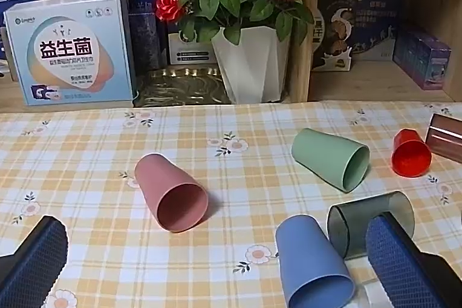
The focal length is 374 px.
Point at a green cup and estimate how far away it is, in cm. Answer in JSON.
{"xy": [331, 159], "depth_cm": 49.7}
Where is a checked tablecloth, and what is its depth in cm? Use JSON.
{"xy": [109, 289], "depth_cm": 37.6}
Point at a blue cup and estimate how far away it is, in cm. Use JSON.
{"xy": [312, 275], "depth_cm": 31.4}
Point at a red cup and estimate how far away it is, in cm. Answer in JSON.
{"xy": [411, 153], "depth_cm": 53.3}
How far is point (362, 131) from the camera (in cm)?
64.6
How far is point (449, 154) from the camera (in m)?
0.552
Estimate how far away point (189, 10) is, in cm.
61.6
